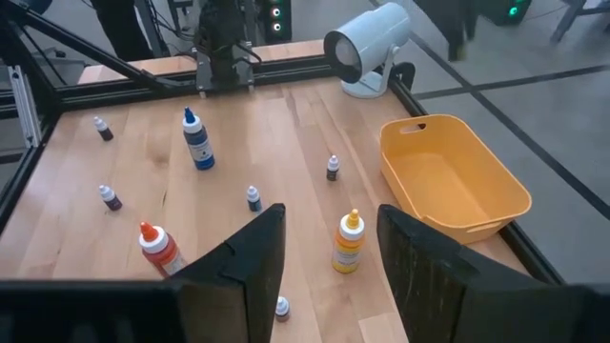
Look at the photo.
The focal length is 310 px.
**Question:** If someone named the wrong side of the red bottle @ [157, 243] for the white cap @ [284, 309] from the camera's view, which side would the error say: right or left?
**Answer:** Left.

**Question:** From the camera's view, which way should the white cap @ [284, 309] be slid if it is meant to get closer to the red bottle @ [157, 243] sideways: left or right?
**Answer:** Left.

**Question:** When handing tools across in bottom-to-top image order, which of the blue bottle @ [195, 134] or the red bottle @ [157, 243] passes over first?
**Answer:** The red bottle.

